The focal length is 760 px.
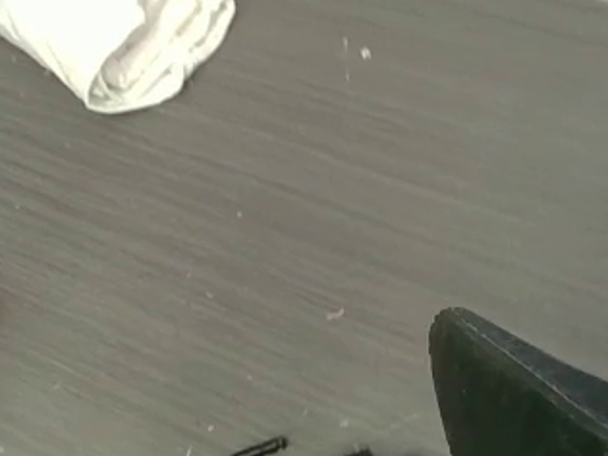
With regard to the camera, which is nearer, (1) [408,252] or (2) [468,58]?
(1) [408,252]

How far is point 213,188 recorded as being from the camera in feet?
1.84

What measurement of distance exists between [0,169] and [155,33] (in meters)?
0.16

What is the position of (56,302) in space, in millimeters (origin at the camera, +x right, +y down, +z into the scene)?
(-180, 54, 537)

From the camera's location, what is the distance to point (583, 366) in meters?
0.49

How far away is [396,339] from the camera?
508 mm

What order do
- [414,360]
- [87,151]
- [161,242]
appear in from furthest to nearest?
1. [87,151]
2. [161,242]
3. [414,360]

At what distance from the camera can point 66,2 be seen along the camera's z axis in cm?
57.4

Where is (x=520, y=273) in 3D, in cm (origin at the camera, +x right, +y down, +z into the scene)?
(14.2, 3.0, 51.9)

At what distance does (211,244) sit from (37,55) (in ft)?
0.70

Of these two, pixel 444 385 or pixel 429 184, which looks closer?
pixel 444 385

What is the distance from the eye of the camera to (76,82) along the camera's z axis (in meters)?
0.57

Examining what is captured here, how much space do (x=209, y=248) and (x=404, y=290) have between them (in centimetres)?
14.0

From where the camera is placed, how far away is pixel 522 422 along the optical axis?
0.358 feet

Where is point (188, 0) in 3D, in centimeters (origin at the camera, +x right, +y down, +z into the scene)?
(-9.3, -18.2, 60.2)

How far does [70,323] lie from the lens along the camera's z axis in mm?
530

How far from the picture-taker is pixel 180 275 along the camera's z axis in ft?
1.76

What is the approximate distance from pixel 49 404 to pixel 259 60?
30.6 centimetres

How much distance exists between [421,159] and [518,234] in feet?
0.28

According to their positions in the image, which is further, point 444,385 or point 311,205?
point 311,205

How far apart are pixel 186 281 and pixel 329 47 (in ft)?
0.71

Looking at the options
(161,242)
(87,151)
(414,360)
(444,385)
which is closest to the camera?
(444,385)

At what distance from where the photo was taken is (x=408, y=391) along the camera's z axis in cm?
49.5
